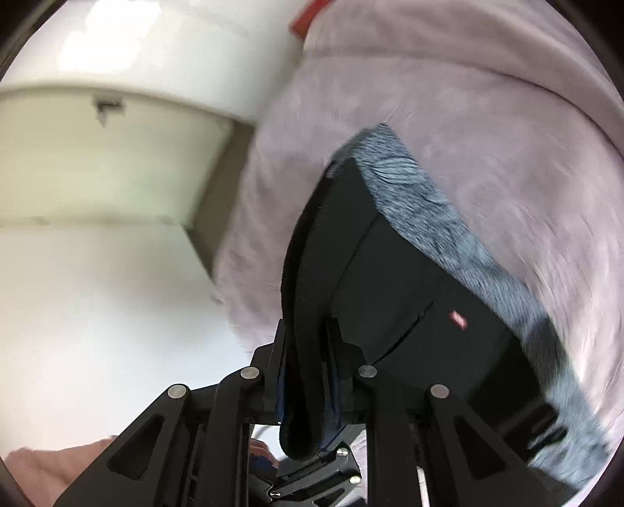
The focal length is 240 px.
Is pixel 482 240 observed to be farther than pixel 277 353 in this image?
Yes

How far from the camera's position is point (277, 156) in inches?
12.43

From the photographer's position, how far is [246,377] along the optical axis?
0.065 meters

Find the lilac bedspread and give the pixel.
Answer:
[487,97]

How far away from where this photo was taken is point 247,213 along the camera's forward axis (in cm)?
36.2

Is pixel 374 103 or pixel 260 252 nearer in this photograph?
pixel 374 103

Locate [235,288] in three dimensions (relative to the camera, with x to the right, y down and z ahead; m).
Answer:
(-0.122, 0.038, 0.392)

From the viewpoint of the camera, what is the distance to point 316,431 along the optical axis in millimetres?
88

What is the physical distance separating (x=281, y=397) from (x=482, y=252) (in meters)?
0.188

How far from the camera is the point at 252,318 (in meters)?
0.366

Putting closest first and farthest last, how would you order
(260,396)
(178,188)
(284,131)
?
(260,396) < (284,131) < (178,188)

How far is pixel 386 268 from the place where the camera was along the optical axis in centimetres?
15.4

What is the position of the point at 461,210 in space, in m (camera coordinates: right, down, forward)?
(0.133, -0.048, 0.175)

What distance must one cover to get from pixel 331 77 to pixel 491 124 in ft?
0.693

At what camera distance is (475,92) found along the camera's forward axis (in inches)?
5.66

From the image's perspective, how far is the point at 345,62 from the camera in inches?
9.04

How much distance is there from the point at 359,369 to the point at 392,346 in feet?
0.336
